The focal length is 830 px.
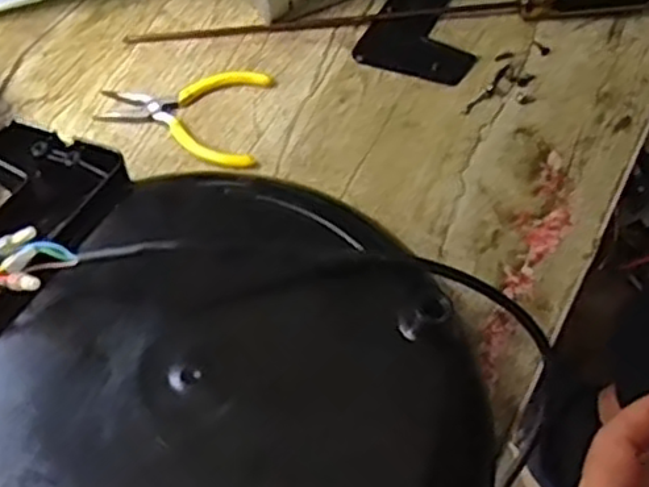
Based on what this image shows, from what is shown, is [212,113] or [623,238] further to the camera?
[623,238]

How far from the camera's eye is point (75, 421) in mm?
409

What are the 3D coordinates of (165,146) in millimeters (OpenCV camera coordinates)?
(-112, -68, 578)

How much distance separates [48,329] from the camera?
44.1 cm

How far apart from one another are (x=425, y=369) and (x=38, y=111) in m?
0.350

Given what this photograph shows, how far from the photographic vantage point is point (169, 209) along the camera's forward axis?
0.487m

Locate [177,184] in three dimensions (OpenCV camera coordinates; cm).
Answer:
(-9.0, -3.6, 50.4)

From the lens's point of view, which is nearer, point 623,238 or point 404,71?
point 404,71

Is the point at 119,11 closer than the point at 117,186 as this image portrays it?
No

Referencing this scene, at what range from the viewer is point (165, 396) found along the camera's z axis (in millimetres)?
417

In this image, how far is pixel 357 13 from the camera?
0.635 metres

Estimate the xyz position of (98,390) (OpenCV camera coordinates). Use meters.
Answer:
(-0.114, 0.073, 0.420)

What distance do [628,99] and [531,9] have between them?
0.323 ft

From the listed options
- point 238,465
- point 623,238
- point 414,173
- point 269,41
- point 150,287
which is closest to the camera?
point 238,465

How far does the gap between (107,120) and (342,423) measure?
0.983ft

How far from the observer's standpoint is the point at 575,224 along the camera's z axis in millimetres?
552

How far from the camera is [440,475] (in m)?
0.422

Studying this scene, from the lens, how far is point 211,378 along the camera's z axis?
42.3 cm

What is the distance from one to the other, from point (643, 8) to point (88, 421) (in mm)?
501

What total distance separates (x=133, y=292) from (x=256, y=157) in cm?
16.0

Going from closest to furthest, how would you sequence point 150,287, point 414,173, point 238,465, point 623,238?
point 238,465
point 150,287
point 414,173
point 623,238

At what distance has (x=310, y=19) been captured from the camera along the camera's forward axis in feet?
2.090

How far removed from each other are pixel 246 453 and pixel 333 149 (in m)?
0.237
